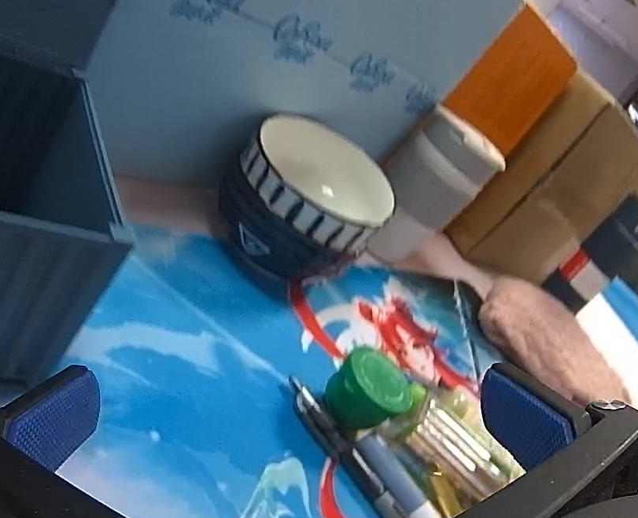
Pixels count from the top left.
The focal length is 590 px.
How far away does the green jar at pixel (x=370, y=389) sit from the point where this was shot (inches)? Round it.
13
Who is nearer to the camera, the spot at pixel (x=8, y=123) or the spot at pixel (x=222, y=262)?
spot at pixel (x=8, y=123)
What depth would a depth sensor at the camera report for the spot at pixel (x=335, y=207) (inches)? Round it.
15
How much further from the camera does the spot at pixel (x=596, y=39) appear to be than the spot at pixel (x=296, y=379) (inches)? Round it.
212
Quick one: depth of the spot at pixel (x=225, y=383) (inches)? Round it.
12
